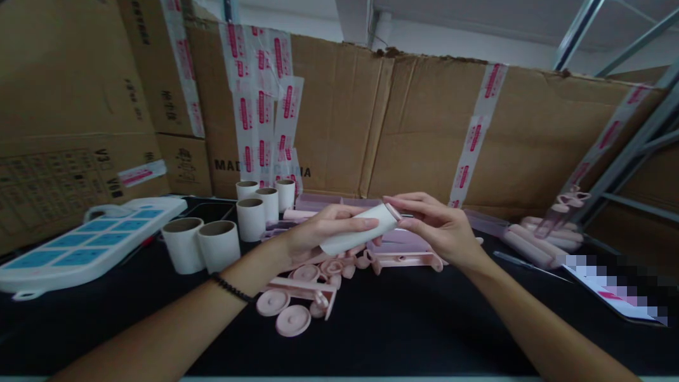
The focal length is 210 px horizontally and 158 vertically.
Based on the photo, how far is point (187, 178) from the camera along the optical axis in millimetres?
569

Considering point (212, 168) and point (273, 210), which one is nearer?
point (273, 210)

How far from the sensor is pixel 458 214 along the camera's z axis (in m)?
0.23

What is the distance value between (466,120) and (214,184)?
2.173 ft

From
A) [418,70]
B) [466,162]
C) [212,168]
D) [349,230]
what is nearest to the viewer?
[349,230]

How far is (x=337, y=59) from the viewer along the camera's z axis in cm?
38.5

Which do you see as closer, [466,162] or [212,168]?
[466,162]

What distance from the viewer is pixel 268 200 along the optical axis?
449mm

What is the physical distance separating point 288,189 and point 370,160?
21.9 centimetres

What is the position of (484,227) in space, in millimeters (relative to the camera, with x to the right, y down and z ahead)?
(375, 127, 499)

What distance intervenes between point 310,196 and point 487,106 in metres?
0.51

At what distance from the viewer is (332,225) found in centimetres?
23.2

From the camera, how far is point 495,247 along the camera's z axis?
45.6cm

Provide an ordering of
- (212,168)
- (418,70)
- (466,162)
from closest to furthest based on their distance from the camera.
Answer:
1. (418,70)
2. (466,162)
3. (212,168)

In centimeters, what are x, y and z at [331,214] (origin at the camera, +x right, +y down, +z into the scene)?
(-0.9, 4.0, 27.3)

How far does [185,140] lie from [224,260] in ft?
1.25

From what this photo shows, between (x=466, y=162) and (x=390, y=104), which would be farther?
(x=466, y=162)

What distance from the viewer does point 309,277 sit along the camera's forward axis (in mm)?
332

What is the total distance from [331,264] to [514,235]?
430 millimetres

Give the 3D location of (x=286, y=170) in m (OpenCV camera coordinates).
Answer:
(-0.131, -0.070, 0.538)

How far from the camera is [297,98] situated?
435 mm

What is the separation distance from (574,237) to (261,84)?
0.82 metres

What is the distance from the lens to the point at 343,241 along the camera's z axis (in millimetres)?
253
